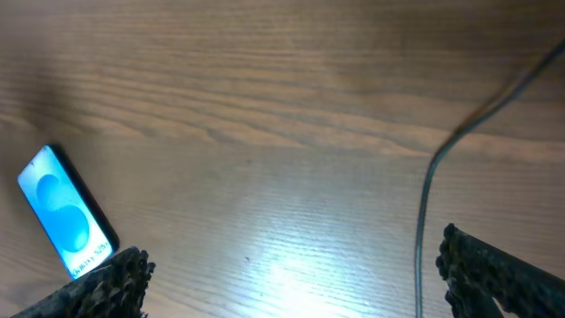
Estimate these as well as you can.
Is it the point at (x=176, y=47) or the point at (x=351, y=215) that's farther from the camera? The point at (x=176, y=47)
Along the viewing direction, how far away is the point at (x=138, y=15)? 321 mm
Distance of the point at (x=458, y=19) from the lens? 237 mm
